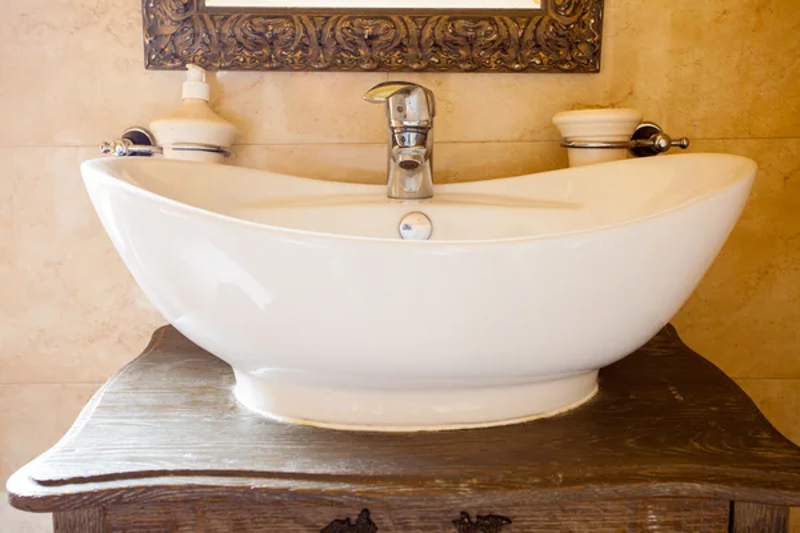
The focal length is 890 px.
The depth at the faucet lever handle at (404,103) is 903 mm.
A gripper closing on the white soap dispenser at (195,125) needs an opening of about 105 mm.
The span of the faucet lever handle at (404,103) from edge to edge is 48 mm.
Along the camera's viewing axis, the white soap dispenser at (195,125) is 968 mm out.
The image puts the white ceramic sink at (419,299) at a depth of 617 mm.
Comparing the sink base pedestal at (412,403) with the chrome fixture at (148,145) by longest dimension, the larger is the sink base pedestal.
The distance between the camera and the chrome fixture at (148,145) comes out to 1020 mm.
